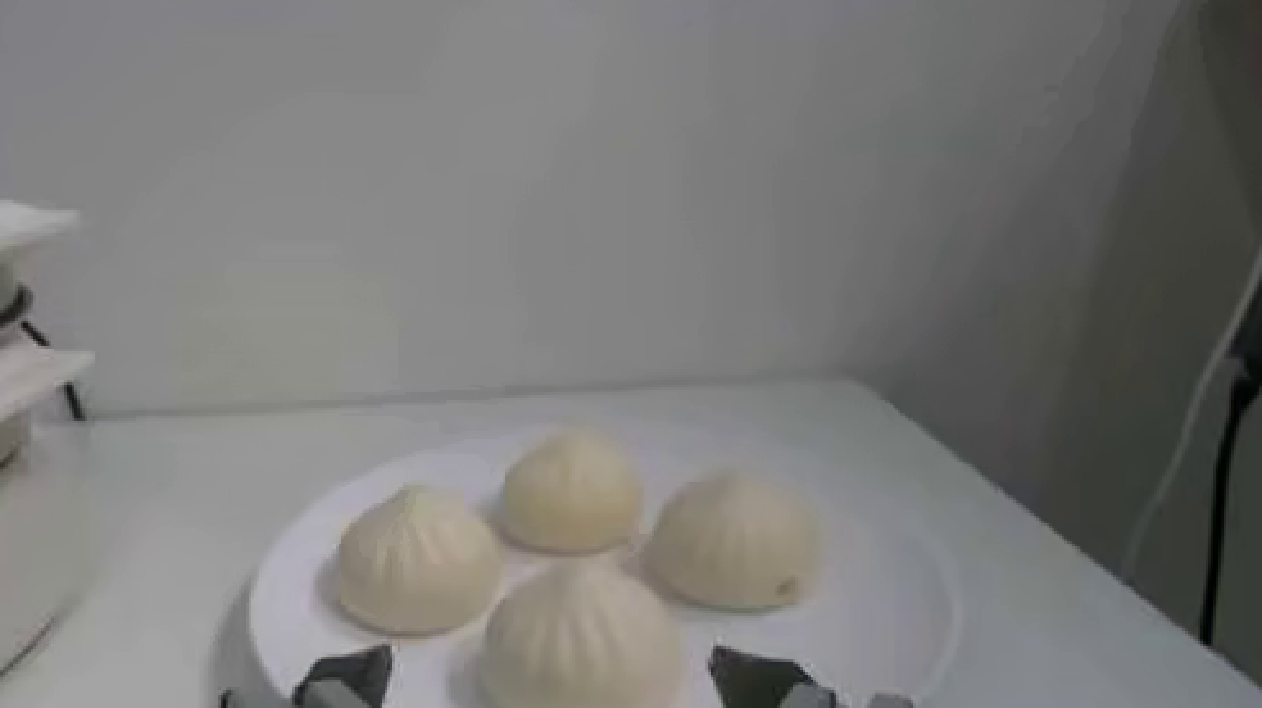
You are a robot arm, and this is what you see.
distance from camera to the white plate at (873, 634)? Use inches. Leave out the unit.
14.0
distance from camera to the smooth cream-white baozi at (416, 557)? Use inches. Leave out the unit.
14.5
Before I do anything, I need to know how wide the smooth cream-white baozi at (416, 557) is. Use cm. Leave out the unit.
7.5
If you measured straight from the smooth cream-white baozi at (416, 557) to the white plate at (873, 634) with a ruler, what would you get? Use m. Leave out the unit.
0.198
